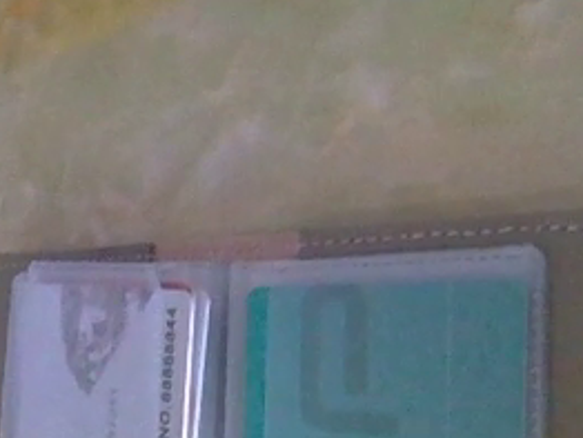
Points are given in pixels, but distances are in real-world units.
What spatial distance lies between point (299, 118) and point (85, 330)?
0.202 ft

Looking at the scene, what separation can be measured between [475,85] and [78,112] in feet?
0.352

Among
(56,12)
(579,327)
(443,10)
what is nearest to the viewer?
(579,327)

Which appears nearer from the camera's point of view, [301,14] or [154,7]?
[301,14]

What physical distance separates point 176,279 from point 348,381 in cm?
4.3

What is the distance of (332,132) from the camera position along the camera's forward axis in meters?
0.161

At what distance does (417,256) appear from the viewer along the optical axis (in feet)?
0.449

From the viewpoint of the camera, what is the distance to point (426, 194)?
0.145 metres

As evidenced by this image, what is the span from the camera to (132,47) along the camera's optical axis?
0.203 m

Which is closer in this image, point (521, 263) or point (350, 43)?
point (521, 263)

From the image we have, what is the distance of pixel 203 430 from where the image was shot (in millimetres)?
156

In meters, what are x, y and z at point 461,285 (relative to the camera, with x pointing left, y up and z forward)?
(-0.026, -0.010, 0.130)

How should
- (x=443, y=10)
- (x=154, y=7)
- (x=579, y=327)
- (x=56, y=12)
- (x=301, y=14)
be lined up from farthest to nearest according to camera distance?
(x=56, y=12)
(x=154, y=7)
(x=301, y=14)
(x=443, y=10)
(x=579, y=327)

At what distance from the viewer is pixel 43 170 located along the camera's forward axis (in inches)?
8.70

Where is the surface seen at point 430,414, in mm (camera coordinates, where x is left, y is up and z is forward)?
(-21, -30, 128)

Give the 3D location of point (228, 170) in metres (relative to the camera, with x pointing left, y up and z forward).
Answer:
(0.012, 0.009, 0.177)

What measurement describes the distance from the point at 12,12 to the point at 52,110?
3.6 centimetres

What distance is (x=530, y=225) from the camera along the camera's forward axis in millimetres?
129

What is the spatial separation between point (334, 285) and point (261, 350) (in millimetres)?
19

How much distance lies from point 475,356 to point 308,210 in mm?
49

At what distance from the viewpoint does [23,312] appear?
0.196 m

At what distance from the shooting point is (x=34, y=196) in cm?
22.2
